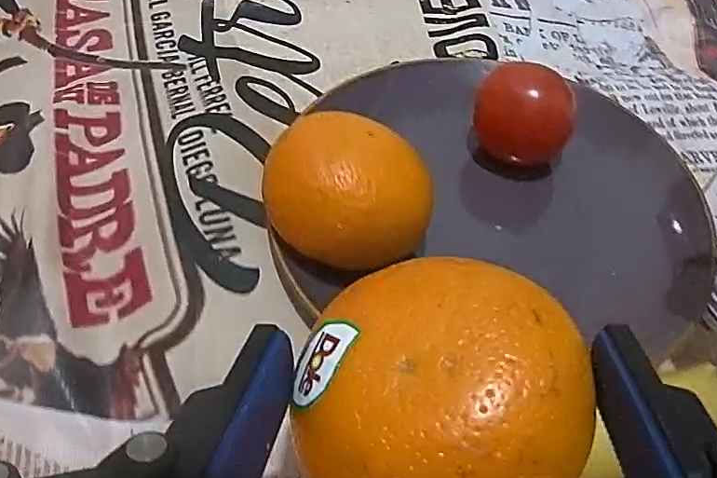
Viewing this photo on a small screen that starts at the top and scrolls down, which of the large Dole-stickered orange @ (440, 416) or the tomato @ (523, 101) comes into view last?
the large Dole-stickered orange
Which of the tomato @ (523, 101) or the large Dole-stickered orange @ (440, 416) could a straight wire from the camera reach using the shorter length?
the large Dole-stickered orange
